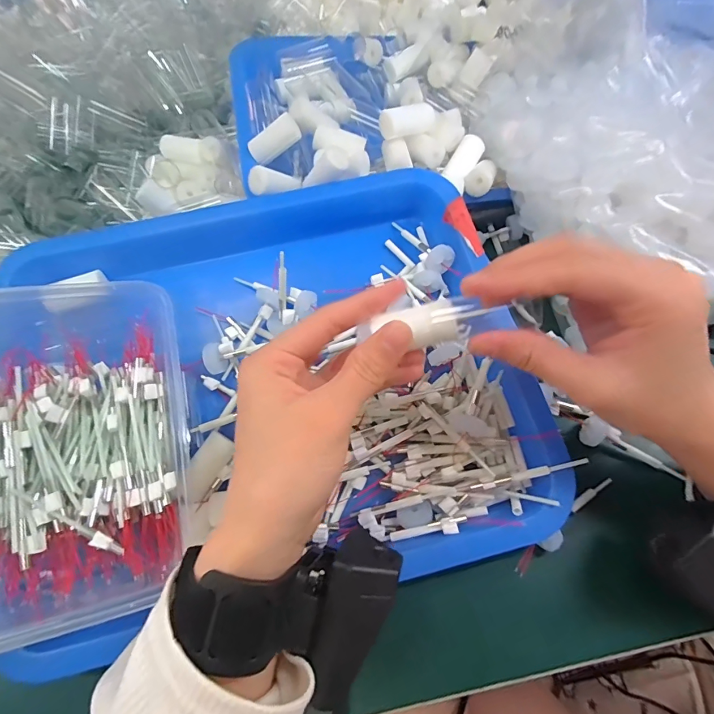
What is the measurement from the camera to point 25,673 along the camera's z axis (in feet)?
0.68

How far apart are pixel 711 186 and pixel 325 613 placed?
31.9 cm

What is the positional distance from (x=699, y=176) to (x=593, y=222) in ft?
0.20

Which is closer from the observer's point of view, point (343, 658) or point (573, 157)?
point (343, 658)

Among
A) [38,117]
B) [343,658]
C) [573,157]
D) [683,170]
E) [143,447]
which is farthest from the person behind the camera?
[38,117]

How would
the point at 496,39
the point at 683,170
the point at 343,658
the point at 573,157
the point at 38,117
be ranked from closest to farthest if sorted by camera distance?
the point at 343,658
the point at 683,170
the point at 573,157
the point at 496,39
the point at 38,117

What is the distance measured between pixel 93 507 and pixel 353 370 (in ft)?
0.51

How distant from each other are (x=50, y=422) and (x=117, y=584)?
9.1cm

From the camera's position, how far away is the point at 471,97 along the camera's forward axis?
1.172 feet

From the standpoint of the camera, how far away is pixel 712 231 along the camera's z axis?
255mm

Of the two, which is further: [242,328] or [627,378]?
[242,328]

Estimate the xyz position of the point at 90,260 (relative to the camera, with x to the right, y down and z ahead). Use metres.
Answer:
(-0.193, -0.070, 0.298)

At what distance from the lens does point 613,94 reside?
276 millimetres

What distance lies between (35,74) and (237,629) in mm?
525

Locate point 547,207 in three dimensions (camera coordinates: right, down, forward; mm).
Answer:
(136, -106, 294)

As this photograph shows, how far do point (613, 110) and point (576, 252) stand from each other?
17.5cm

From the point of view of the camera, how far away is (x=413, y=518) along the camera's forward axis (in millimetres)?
243

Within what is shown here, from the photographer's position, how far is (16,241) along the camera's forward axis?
35.0cm

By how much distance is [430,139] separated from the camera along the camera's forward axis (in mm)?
330

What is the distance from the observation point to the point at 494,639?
240 mm

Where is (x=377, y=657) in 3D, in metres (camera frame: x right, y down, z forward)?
(0.012, 0.171, 0.234)

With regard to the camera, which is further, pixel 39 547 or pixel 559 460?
pixel 559 460

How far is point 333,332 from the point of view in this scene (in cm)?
19.8
